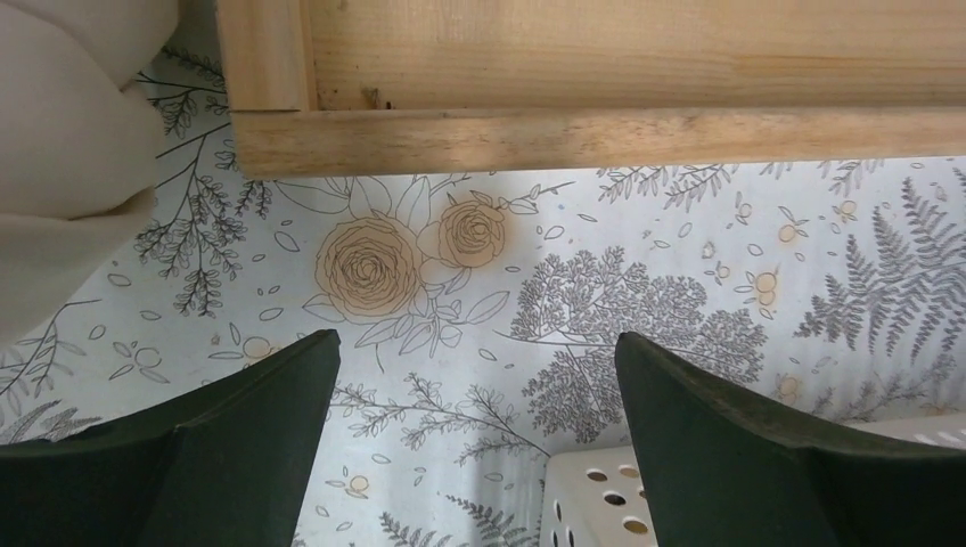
Is the beige cloth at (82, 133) left or right of the gripper, and by how much?
0.080m to the left
